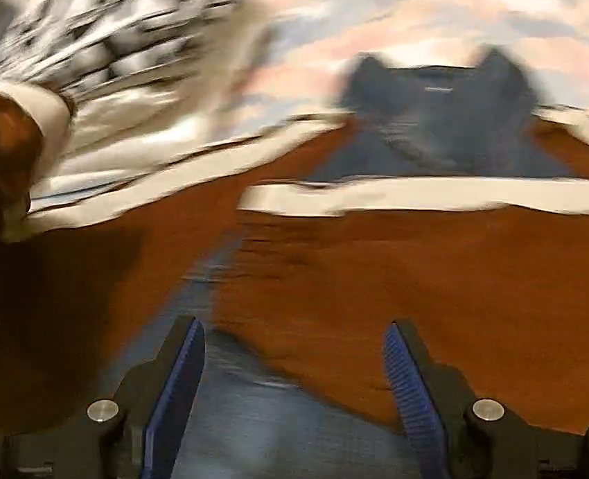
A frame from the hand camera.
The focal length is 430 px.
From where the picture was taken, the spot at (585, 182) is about 27 cm away.
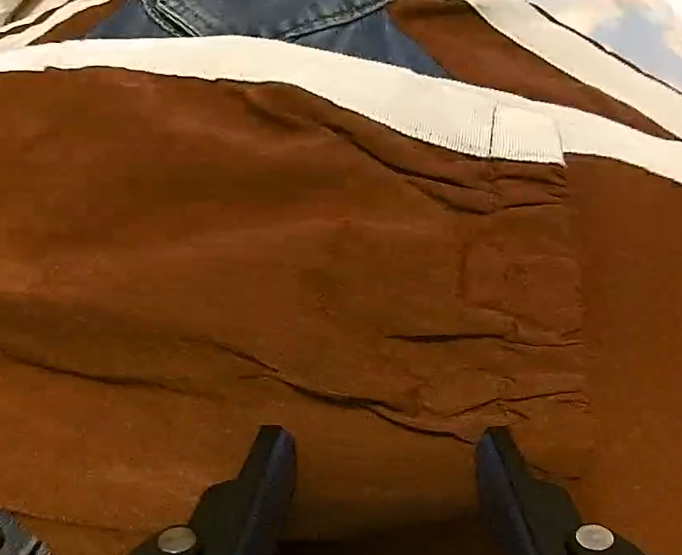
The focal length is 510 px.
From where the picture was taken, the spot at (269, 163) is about 17 cm away.
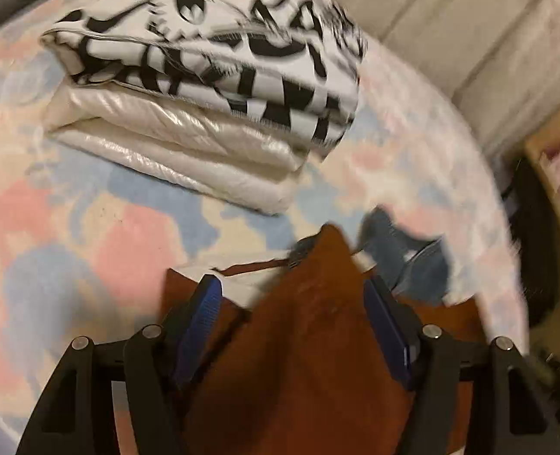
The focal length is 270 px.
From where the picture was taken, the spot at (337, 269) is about 27 cm away.
